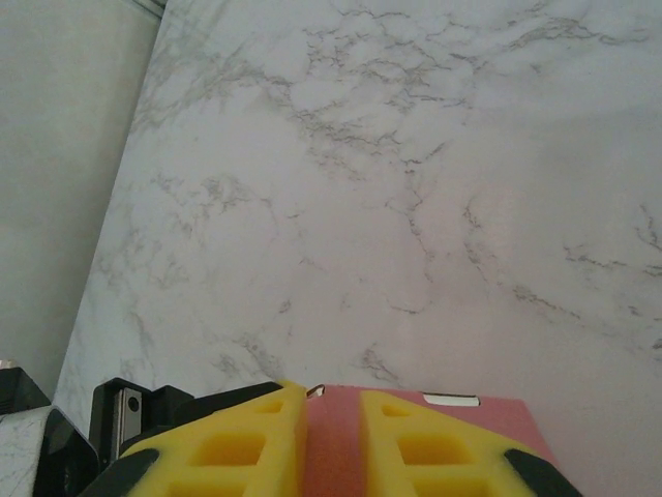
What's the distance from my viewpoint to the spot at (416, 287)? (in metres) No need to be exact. Its depth is about 0.24 m.
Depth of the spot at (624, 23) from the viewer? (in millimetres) Close to 191 mm.
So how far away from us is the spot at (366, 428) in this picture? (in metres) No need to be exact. Roughly 0.07 m from the viewpoint.
